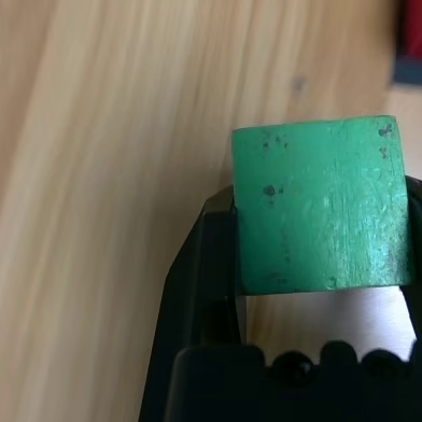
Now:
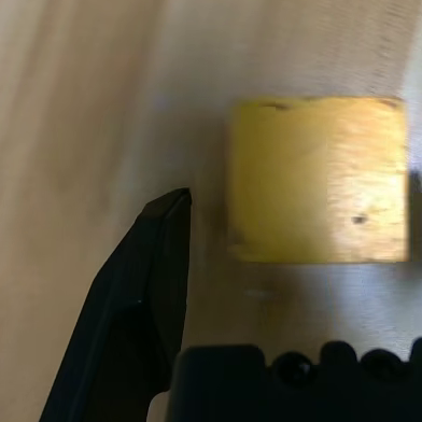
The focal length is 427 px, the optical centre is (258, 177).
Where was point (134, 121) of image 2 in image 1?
hidden
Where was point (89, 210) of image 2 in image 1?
out of view
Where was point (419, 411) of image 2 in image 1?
on the gripper
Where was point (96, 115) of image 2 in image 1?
hidden
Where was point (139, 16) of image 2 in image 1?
hidden
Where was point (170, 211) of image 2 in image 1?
on the gripper
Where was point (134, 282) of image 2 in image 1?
on the gripper
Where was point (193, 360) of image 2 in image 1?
on the gripper
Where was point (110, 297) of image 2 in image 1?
on the gripper
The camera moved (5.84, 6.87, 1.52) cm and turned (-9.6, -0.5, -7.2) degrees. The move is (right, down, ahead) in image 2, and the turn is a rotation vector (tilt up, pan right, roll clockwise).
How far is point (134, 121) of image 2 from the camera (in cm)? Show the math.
In image 1: hidden, so can't triangulate
Estimated depth ≈ 13.7 cm
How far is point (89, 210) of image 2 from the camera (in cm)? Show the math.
In image 1: out of view, so can't triangulate
Estimated depth ≈ 13.6 cm
